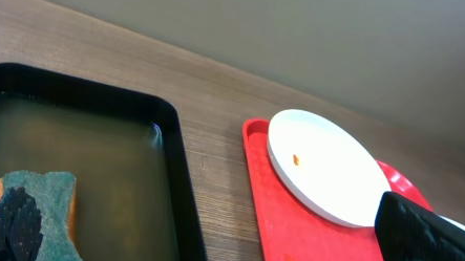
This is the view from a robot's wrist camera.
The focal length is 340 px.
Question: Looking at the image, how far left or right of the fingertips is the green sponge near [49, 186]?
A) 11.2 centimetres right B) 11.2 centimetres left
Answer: B

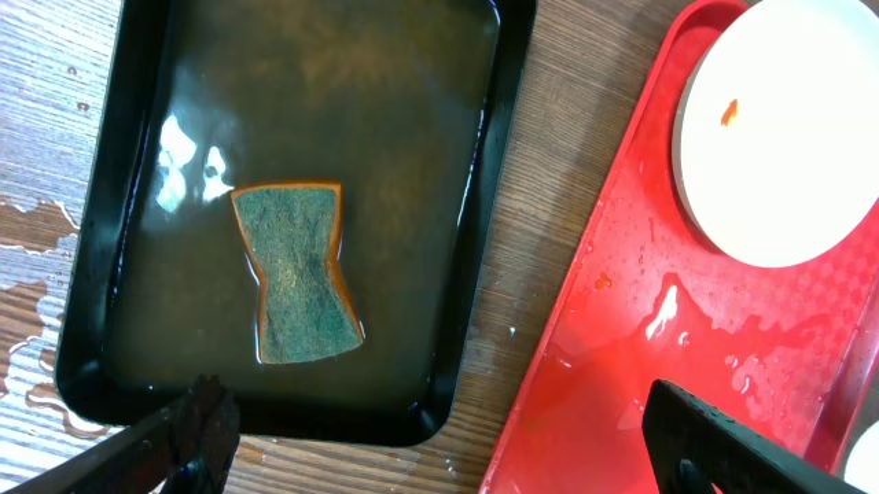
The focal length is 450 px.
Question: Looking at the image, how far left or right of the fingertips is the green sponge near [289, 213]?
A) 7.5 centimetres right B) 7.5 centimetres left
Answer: B

